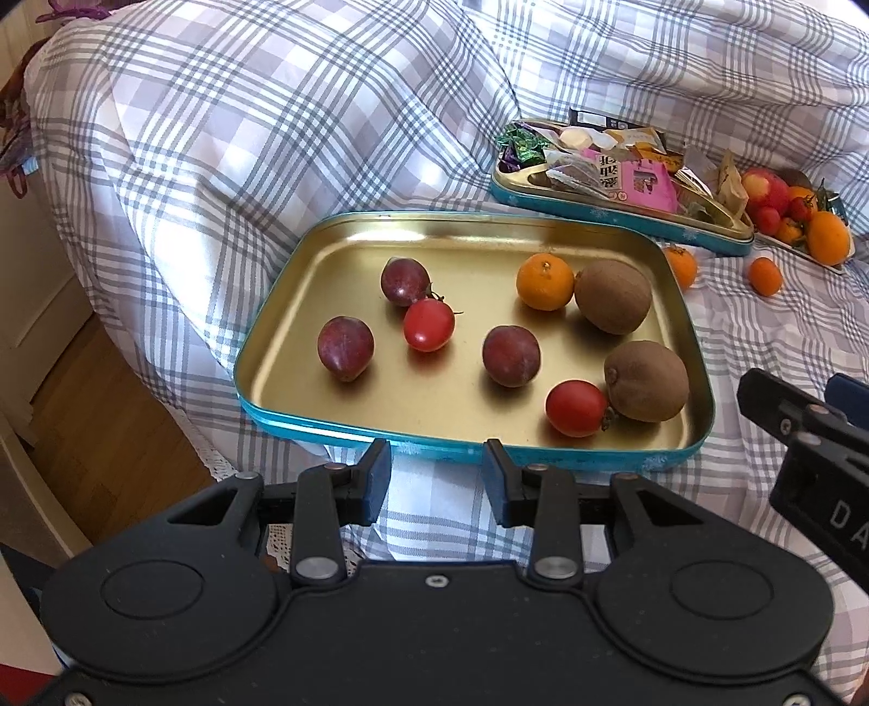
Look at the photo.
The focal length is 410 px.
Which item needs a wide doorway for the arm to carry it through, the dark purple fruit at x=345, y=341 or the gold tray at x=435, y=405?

the gold tray

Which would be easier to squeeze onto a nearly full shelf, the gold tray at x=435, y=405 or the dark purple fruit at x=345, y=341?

the dark purple fruit

